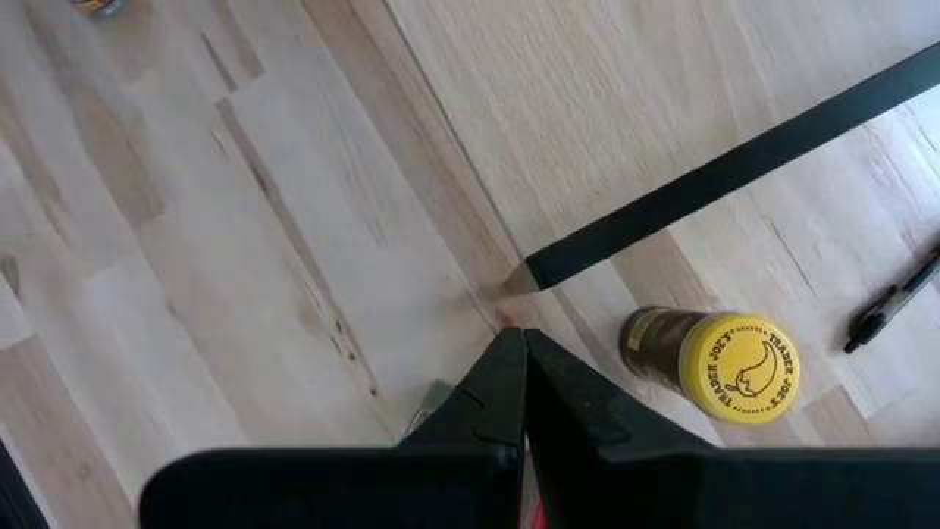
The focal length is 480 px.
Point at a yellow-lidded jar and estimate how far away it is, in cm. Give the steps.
Position in the image: (720, 357)
Endpoints: (703, 409), (717, 313)
Span in the image = sqrt((717 - 703)^2 + (409 - 313)^2) = 97 px
True span ≈ 4.2 cm
Distance from the camera = focal length * true span / span in the image = 480 * 4.2 / 97 = 20.8 cm
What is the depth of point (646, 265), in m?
0.314
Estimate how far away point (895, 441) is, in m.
0.308
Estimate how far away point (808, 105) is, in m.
0.319
